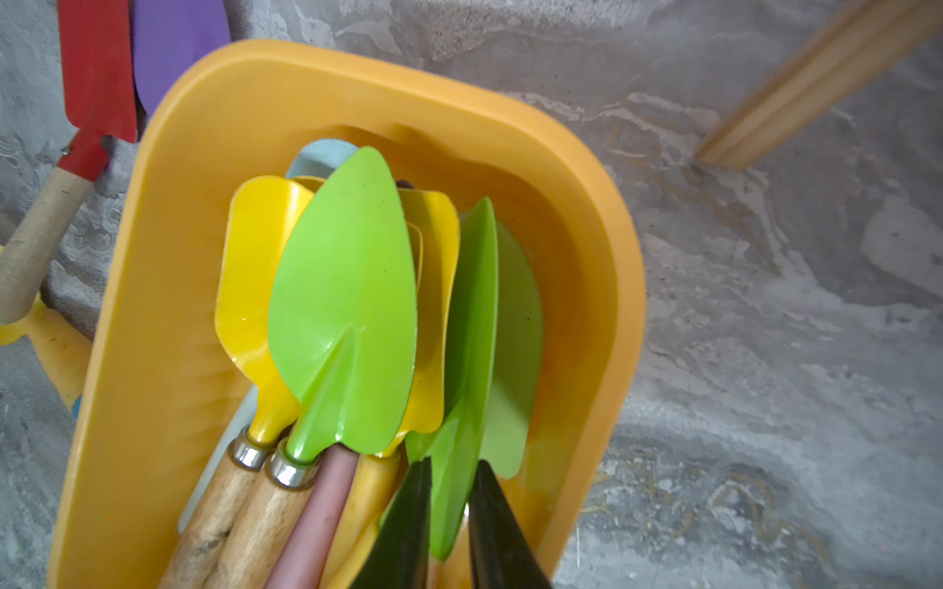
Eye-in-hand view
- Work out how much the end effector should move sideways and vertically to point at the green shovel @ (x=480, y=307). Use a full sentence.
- The alignment correction needed for the green shovel @ (x=480, y=307) in the end effector's frame is 0.007 m right and 0.043 m up.
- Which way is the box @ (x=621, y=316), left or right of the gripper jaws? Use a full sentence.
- Horizontally, the box @ (x=621, y=316) is offset from the gripper to the right.
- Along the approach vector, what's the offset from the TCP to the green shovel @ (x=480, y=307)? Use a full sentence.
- The fingertips would come level with the green shovel @ (x=480, y=307) after a forward move of 0.019 m.
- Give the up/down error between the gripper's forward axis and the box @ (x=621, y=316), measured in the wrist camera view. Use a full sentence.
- To line the gripper up with the box @ (x=621, y=316) in its own frame, it must move 0.050 m up.
